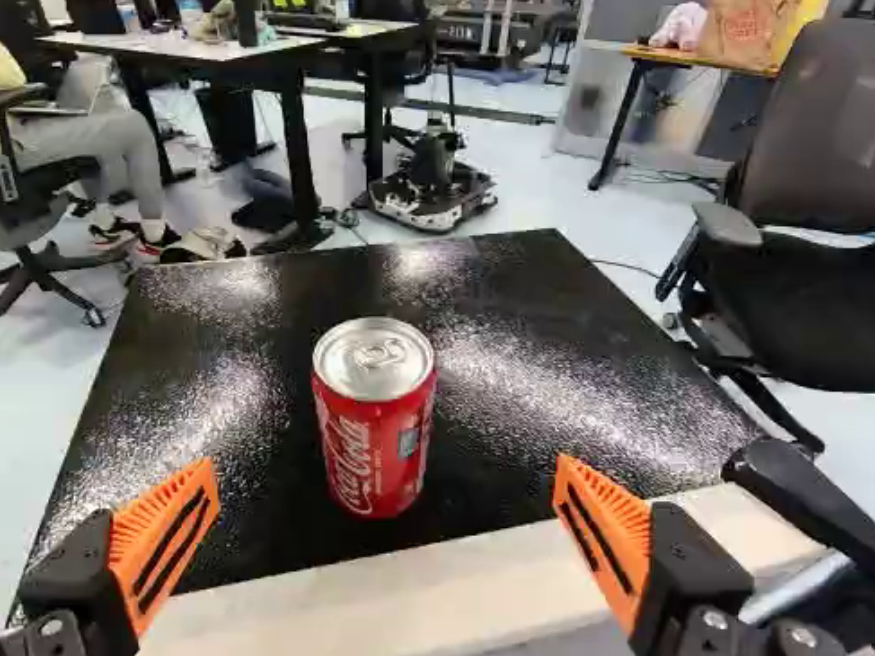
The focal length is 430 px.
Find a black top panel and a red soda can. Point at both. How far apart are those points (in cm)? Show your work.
Black top panel: pixel (566, 358), depth ≈ 34.1 cm
Red soda can: pixel (378, 437), depth ≈ 19.1 cm
Offset across the image ≈ 15.4 cm
Depth offset = 34.1 − 19.1 = 15.0 cm
Total distance = √(offset across the image² + depth offset²) = √(15.4² + 15.0²) = 21.5 cm
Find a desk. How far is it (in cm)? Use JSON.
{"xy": [234, 56], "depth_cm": 139.7}
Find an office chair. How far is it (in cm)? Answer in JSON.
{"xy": [836, 195], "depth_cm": 103.3}
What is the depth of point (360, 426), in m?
0.187
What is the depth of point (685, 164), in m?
2.773
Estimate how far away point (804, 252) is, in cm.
113.1
